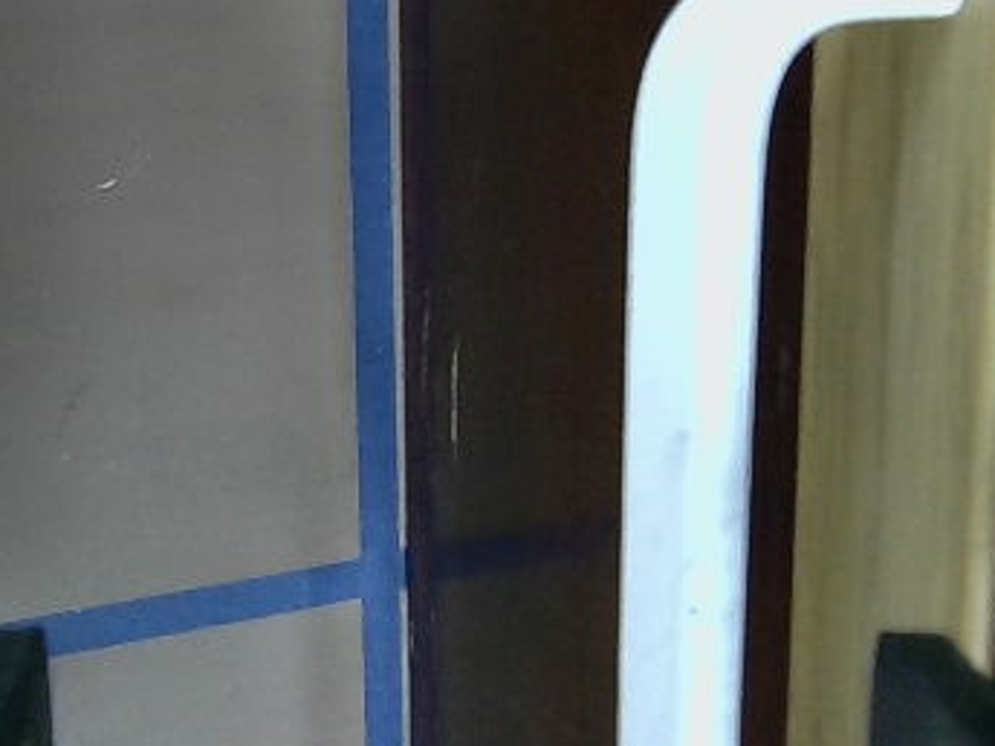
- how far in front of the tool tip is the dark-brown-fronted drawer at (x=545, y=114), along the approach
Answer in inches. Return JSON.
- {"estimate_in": 3}
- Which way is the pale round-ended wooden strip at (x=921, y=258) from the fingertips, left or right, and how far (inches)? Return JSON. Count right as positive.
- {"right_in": 2}
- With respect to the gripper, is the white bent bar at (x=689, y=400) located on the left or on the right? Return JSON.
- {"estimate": "right"}
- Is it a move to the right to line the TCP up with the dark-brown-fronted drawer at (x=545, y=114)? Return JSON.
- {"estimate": true}
